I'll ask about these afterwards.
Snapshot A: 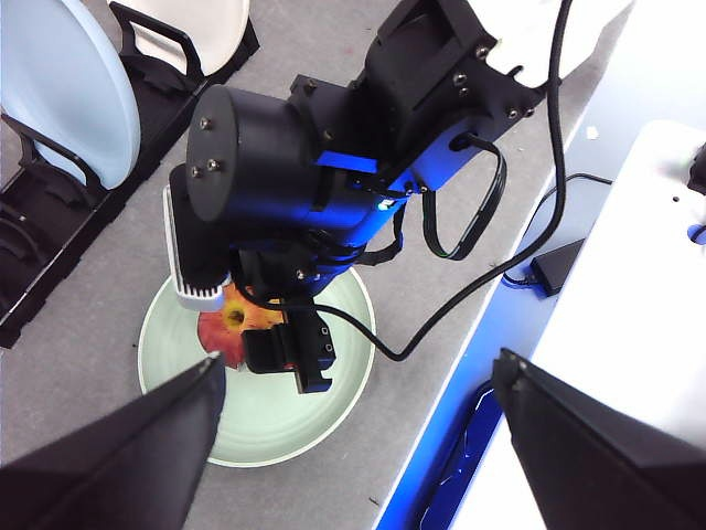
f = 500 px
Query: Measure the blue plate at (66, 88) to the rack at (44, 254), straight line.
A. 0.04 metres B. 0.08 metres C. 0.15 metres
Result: C
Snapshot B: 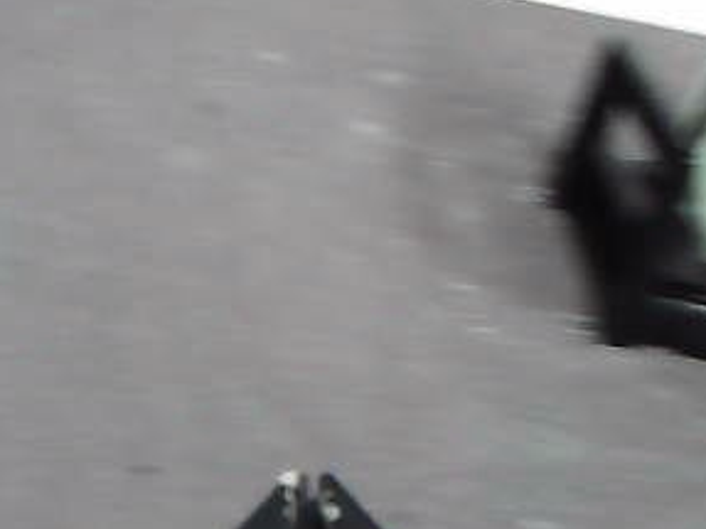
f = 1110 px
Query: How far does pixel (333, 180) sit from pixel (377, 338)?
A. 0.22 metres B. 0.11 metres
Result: B
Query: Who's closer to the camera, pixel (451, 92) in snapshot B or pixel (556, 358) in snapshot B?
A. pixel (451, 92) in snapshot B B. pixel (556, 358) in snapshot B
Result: B
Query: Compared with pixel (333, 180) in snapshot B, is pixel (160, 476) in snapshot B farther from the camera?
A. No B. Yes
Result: A
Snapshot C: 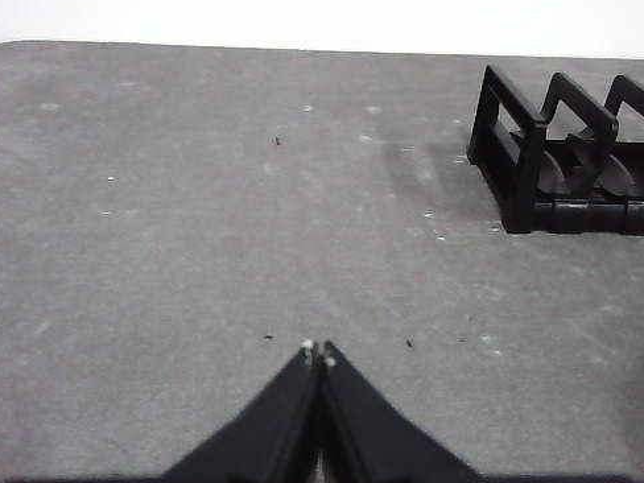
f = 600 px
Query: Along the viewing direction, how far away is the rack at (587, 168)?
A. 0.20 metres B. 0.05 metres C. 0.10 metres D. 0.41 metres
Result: D
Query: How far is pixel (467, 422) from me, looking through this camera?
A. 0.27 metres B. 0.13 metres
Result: A
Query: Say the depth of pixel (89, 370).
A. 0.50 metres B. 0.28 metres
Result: B
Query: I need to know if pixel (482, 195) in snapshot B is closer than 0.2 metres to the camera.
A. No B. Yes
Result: A
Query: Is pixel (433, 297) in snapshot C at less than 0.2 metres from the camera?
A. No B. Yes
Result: A
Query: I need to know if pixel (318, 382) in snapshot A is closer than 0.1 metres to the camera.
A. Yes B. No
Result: B
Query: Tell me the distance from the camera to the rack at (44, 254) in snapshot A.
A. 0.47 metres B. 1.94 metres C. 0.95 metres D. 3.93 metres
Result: A
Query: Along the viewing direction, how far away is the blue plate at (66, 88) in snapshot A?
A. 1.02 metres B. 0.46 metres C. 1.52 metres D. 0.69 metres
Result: B
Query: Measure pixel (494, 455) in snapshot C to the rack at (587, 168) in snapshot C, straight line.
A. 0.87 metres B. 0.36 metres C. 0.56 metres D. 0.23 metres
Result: D
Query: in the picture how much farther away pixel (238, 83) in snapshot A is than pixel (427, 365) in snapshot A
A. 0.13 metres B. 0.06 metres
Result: A
